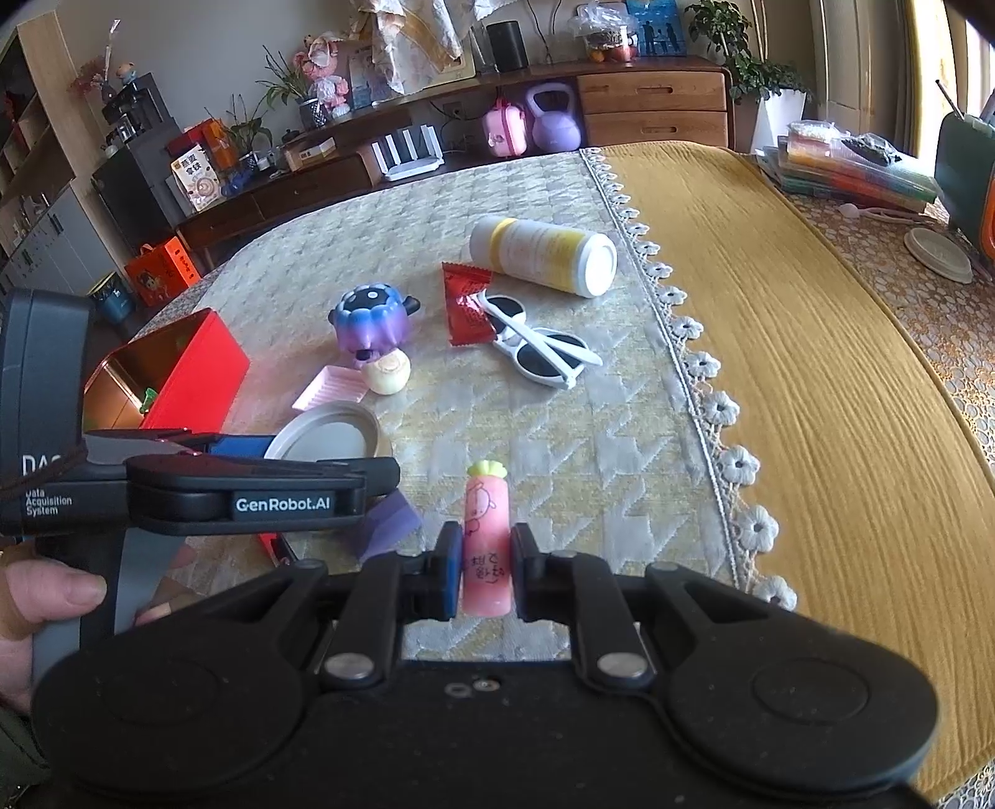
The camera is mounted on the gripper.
Prompt: Which way should the camera pan to bring the box near (163, 271) to the centre of the view, left or right?
(A) left
(B) right
Response: A

Prompt: In a depth visualization where nearer surfaces are drawn brighter, which would appear darker, the toy or the yellow cap near (499, 470)?
(A) the yellow cap
(B) the toy
Response: B

Prompt: Would a stick that only spans the distance from the camera to the toy be long enough to touch the pink tube from the camera?
(A) yes
(B) no
Response: A

Prompt: For a loop over y counting down from height-1 in top-left-origin pixel coordinates, which is reached first, the toy or the pink tube?
(A) the pink tube
(B) the toy
Response: A

